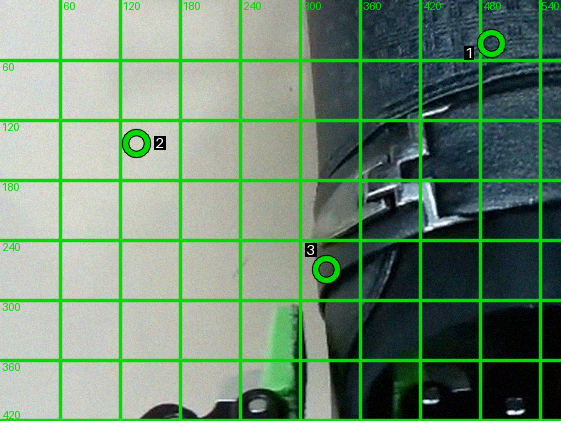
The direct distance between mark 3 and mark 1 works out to 0.054 m.
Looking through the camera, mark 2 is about 0.170 m away.
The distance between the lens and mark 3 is 0.107 m.
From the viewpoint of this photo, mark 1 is 0.092 m away.
